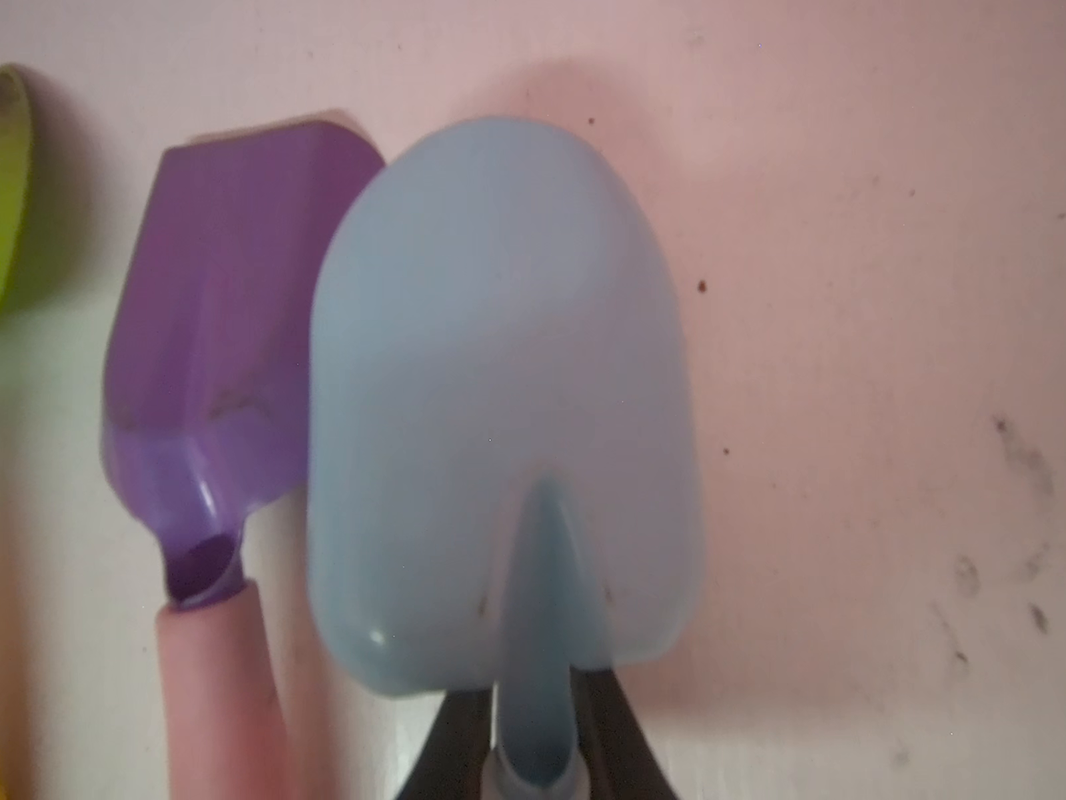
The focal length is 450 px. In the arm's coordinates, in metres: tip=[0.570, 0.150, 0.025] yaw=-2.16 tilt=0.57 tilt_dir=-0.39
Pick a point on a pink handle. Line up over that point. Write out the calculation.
Pink handle: pixel (226, 723)
Spot straight below the gripper: (536, 642)
Error right in the image: about -0.058 m
Error up in the image: about -0.009 m
Image right, in the arm's axes = (cos(yaw), sin(yaw)) = (cos(-2.16), sin(-2.16)) = (-0.556, -0.831)
Image up, in the arm's axes = (-sin(yaw), cos(yaw)) = (0.831, -0.556)
Move = error right * image right + error up * image up = -0.058 * (-0.556, -0.831) + (-0.009) * (0.831, -0.556) = (0.025, 0.053) m
Goal = tip + move = (0.570, 0.150) + (0.025, 0.053) = (0.595, 0.203) m
Length of the move = sqrt(0.025^2 + 0.053^2) = 0.059 m
Lined up before the move (within 0.02 m)? 0.059 >= 0.02, so no
